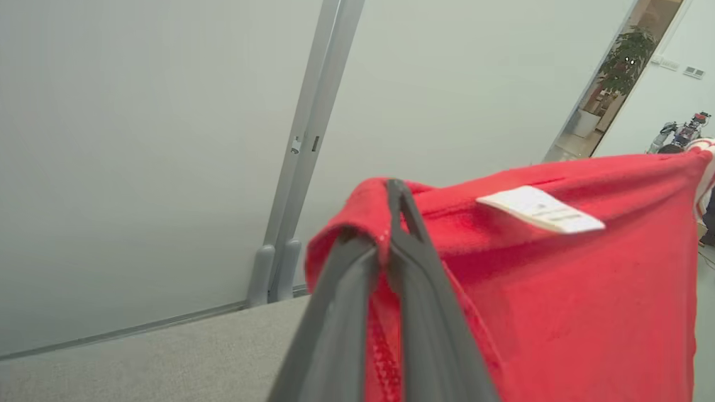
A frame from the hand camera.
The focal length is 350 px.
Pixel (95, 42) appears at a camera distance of 41.4 cm.
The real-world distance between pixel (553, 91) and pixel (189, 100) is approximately 100.4 cm.
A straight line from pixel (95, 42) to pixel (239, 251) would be 44.0 cm long.
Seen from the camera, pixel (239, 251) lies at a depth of 72.8 cm.
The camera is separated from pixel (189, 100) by 51.0 cm.
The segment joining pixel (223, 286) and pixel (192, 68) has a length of 46.2 cm.
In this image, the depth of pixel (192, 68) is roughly 48.6 cm.
